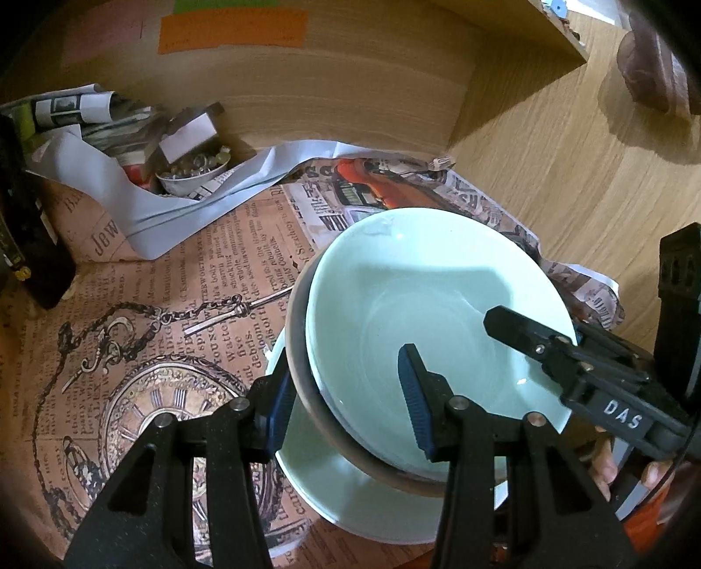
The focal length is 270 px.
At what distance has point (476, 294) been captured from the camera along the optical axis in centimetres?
15.9

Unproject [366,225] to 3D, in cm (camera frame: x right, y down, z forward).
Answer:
(1.0, -3.0, 13.7)

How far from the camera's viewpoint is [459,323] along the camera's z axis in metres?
0.160

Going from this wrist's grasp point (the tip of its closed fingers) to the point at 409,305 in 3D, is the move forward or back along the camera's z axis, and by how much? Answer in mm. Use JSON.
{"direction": "forward", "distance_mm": 30}

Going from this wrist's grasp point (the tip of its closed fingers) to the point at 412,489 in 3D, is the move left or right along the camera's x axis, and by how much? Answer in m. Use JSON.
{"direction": "right", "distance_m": 0.024}

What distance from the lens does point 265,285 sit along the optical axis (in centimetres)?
21.7

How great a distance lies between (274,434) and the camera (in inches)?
2.79

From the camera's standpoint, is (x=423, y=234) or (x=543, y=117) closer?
(x=423, y=234)

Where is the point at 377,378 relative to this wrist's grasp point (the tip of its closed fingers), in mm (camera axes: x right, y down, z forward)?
(15, 16, 5)

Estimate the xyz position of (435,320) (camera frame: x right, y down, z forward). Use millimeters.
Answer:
(54, 23, 160)

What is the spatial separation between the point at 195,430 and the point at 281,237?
0.221 metres

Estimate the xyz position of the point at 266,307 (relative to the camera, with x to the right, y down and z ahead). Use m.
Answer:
(-0.064, 0.018, 0.203)

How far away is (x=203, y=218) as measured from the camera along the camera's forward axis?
0.846ft

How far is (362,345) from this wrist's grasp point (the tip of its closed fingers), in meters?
0.014

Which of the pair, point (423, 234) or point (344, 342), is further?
point (423, 234)

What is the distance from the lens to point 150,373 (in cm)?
14.3

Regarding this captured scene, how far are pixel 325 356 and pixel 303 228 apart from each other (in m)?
0.202

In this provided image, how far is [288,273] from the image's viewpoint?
232 millimetres

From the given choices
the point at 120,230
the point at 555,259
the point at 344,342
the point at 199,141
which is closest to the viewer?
the point at 344,342

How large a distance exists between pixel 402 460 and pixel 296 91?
418mm

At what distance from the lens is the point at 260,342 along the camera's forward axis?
18.1 cm

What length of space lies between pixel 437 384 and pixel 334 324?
5.5cm

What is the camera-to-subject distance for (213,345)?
0.561 feet

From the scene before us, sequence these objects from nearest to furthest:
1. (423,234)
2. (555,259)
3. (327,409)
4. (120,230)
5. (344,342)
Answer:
(327,409) < (344,342) < (423,234) < (120,230) < (555,259)

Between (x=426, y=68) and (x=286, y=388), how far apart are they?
484mm

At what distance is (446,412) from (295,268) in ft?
0.623

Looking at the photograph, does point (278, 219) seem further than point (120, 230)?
Yes
